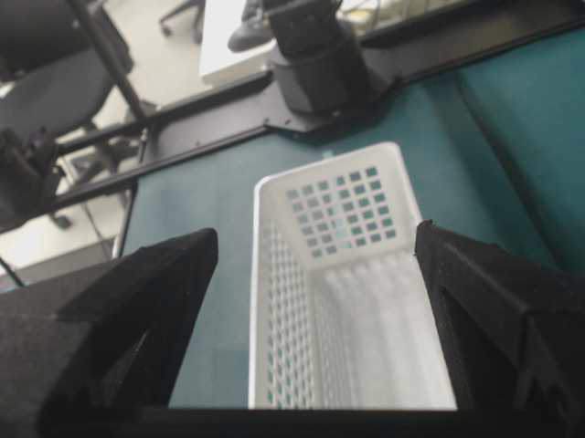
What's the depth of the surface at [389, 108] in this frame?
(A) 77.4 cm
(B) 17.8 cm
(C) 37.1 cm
(A)
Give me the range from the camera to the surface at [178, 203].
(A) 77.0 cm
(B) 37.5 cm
(A)
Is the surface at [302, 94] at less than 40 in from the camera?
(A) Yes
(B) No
(A)
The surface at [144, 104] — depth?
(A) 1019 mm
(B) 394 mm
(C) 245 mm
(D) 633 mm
(A)
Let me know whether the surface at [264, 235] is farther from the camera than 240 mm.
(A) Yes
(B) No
(A)
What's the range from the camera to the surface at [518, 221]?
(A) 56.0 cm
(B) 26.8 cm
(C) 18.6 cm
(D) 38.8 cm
(A)
